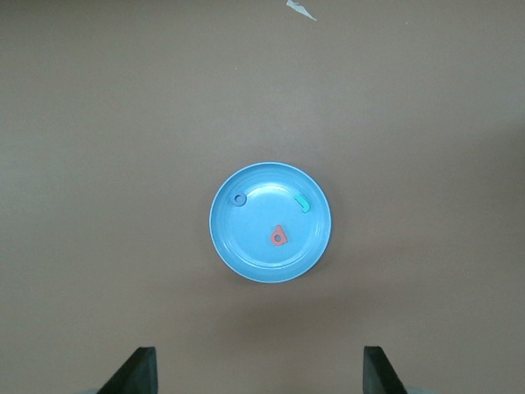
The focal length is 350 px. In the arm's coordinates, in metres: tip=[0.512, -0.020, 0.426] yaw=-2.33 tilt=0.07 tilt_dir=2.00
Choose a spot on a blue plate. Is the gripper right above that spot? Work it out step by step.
Blue plate: at (269, 212)
Where the gripper would land: (283, 220)
Offset right in the image ≈ -0.024 m
Offset up in the image ≈ 0.013 m
Image right, in the arm's axes = (cos(yaw), sin(yaw)) = (cos(-2.33), sin(-2.33)) = (-0.688, -0.725)
Image up, in the arm's axes = (-sin(yaw), cos(yaw)) = (0.725, -0.688)
Move = offset right × image right + offset up × image up = -0.024 × (-0.688, -0.725) + 0.013 × (0.725, -0.688) = (0.026, 0.008) m
Goal = tip + move = (0.512, -0.020) + (0.026, 0.008) = (0.538, -0.012) m
Distance to move = √(0.026² + 0.008²) = 0.027 m
Lined up (within 0.02 m)? 0.027 ≥ 0.02, so no
